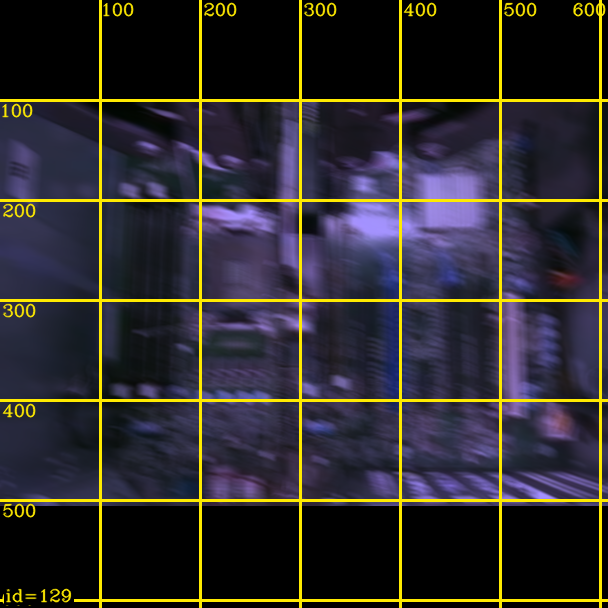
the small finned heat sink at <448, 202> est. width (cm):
4.5
